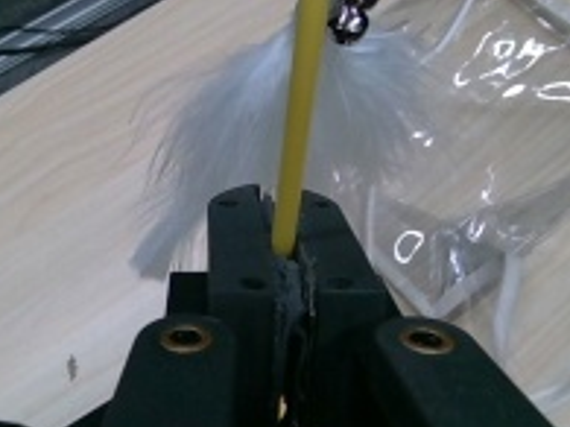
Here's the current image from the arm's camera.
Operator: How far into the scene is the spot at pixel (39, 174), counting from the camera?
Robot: It's about 45.4cm away.
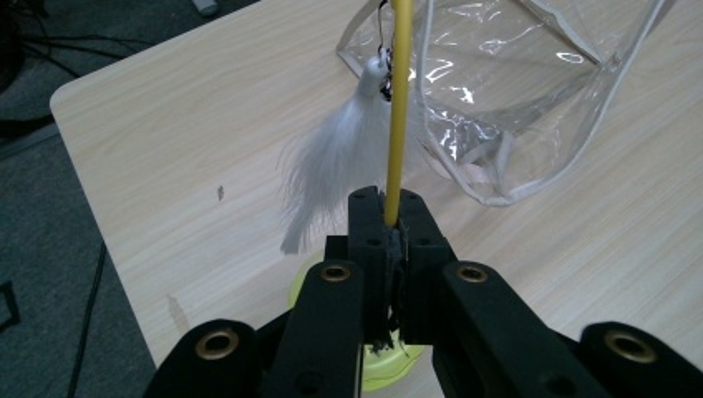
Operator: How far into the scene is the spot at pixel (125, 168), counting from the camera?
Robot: It's about 36.0cm away.
